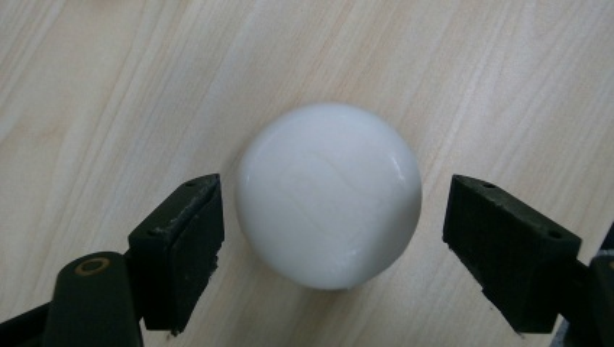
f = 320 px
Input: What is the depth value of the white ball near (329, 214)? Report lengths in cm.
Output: 10 centimetres
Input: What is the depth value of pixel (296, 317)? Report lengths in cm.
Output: 14 centimetres
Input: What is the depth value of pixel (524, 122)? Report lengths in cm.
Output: 14 centimetres
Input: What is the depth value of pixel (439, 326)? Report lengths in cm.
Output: 14 centimetres
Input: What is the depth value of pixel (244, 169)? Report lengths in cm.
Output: 11 centimetres
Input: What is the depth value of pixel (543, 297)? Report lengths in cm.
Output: 7 centimetres
